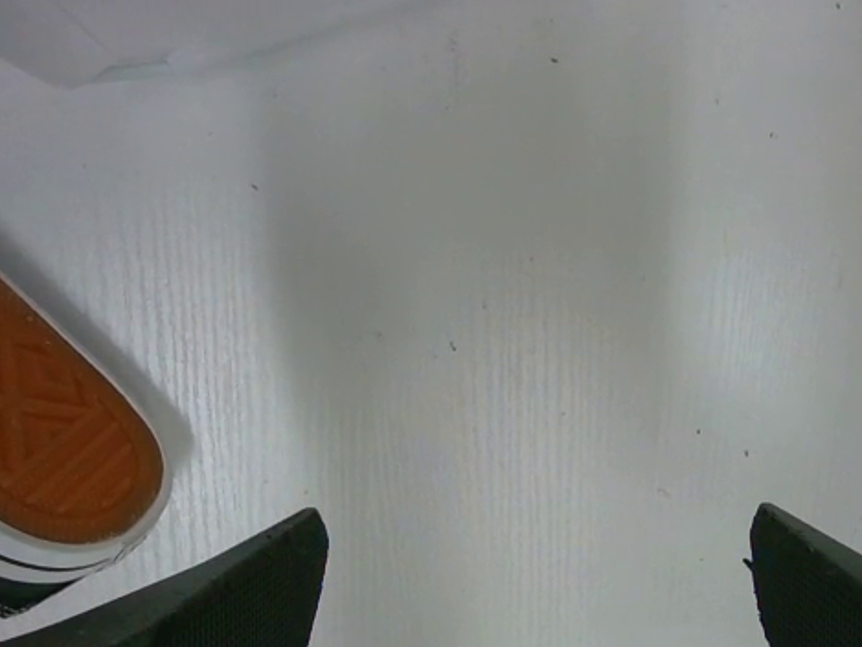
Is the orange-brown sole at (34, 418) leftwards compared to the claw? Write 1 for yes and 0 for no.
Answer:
1
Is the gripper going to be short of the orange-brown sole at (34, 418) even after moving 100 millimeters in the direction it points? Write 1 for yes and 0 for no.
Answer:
0
